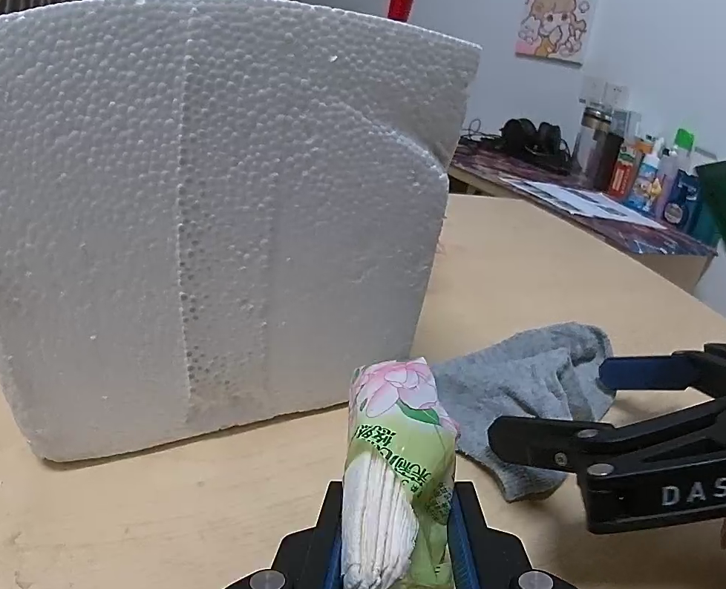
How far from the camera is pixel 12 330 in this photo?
0.111 m

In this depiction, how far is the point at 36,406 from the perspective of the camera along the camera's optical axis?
12.5cm

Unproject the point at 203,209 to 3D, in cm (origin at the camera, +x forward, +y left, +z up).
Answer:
(12.8, 4.7, 2.6)

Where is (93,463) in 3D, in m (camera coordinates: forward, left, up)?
(0.147, 0.107, -0.060)

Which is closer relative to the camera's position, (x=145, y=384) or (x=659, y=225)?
(x=145, y=384)

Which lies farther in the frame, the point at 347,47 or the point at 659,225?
the point at 659,225

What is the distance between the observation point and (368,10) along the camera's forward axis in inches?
84.73

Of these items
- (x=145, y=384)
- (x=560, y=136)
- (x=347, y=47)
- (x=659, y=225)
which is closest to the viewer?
(x=347, y=47)

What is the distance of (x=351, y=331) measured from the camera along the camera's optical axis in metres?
0.180

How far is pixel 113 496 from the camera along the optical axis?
137 mm

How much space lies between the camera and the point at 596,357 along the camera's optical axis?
0.248m

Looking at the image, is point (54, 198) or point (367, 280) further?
point (367, 280)

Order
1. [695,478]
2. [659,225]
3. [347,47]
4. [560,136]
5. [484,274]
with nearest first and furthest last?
[695,478] → [347,47] → [484,274] → [659,225] → [560,136]

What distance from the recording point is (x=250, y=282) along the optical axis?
14.8cm

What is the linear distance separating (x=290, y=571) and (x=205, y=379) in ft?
0.311

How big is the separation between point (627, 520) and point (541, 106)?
58.41 inches

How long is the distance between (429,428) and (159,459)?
0.377 ft

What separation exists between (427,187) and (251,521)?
0.438ft

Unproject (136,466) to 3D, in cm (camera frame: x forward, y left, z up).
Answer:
(15.1, 8.8, -6.1)

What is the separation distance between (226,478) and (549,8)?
5.293 feet

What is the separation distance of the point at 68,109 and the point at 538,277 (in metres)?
0.375

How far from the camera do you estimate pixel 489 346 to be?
23.9cm

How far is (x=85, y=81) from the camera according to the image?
9.4cm
